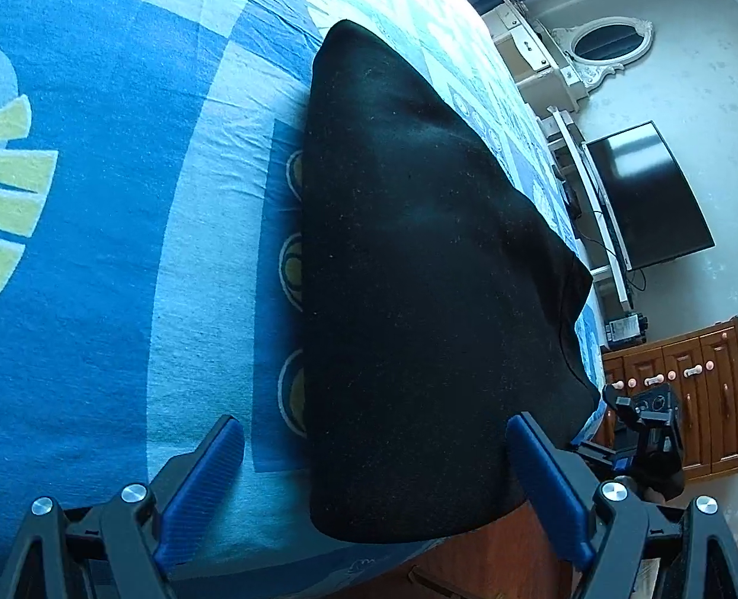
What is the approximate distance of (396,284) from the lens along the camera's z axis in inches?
4.98

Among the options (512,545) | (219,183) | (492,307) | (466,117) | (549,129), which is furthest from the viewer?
(549,129)

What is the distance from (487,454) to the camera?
11.5 centimetres

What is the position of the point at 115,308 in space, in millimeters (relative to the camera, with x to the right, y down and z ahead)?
(-74, 2, 88)

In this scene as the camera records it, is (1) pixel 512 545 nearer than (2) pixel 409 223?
No

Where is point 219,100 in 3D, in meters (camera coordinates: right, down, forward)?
(-0.066, -0.089, 0.135)

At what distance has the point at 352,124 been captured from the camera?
0.152 meters

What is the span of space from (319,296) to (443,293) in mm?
45

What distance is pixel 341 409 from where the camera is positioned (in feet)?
0.363

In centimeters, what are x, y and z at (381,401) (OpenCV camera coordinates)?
(0.4, 3.2, 11.1)

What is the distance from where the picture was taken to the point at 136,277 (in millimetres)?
95

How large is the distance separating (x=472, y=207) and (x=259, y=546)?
0.172 meters

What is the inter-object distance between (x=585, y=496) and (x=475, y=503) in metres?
0.046

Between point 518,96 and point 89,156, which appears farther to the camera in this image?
point 518,96

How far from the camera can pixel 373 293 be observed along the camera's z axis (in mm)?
124

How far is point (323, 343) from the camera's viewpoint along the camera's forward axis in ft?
0.396

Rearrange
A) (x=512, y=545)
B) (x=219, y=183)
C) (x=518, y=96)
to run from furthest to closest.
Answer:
(x=512, y=545), (x=518, y=96), (x=219, y=183)

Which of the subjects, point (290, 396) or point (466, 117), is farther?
point (466, 117)

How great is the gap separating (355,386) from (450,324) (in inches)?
1.65

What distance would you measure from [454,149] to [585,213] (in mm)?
1926

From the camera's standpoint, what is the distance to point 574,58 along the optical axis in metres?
1.955

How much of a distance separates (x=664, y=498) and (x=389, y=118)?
0.376m

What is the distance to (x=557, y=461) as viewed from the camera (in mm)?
83
